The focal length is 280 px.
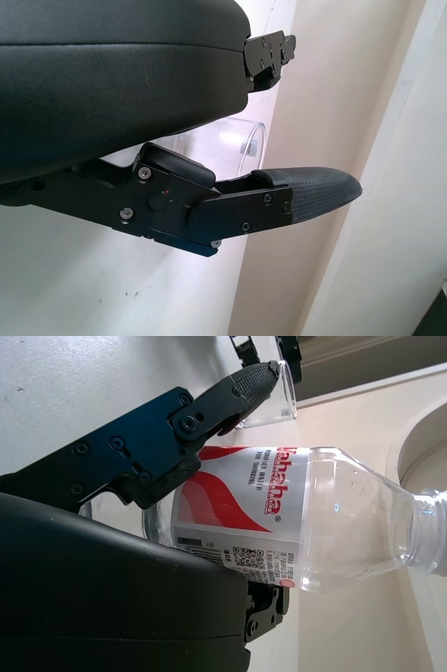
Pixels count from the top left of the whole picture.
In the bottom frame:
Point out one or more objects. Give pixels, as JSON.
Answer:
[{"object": "bottle", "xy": [294, 526]}]

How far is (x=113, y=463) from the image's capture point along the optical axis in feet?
0.25

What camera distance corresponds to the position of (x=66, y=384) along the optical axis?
144 millimetres

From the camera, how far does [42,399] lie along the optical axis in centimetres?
13.2

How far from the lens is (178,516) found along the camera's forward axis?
104 millimetres

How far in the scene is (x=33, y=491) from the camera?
2.61 inches

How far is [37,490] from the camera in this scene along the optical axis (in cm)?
6.7
